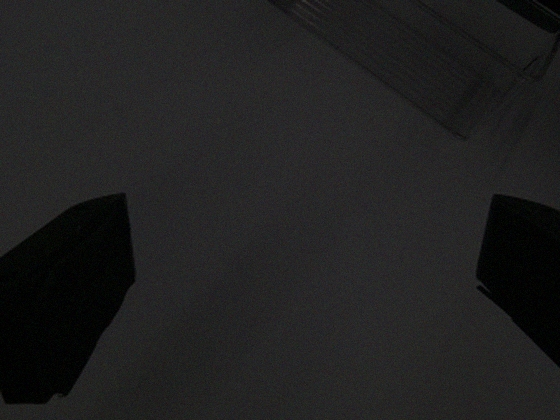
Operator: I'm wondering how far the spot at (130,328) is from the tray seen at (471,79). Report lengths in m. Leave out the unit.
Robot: 0.355
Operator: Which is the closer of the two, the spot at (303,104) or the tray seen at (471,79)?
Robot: spot at (303,104)
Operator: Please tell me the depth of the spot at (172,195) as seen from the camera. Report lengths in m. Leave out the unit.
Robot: 0.238
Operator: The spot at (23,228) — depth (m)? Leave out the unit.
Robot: 0.209
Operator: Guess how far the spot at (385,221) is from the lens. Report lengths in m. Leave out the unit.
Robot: 0.266
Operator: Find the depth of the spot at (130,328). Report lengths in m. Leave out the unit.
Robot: 0.199
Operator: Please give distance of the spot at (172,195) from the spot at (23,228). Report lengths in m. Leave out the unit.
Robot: 0.082
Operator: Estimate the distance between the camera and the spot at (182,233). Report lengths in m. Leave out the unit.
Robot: 0.229
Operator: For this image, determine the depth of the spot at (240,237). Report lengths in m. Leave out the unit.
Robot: 0.236
